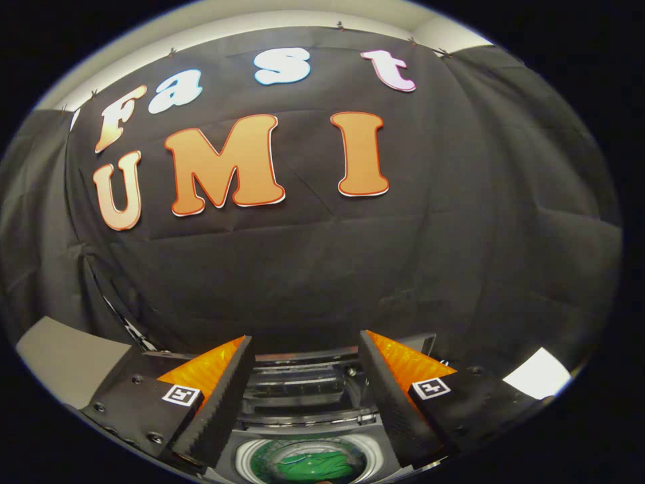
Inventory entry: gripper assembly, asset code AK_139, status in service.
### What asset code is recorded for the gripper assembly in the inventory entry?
The recorded asset code is AK_139.

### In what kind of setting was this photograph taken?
Indoors, before a black cloth backdrop

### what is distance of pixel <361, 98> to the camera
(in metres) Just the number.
0.604

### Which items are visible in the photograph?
Visible items include cut-out letters, a dark cloth, two gripper jaws with orange parts and square markers, and a round object with green material inside.

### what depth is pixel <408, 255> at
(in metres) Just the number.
0.747

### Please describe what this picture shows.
A wide-angle view from a gripper with two dark jaws shows a black cloth backdrop bearing cut-out letters, with a round object containing something green below.

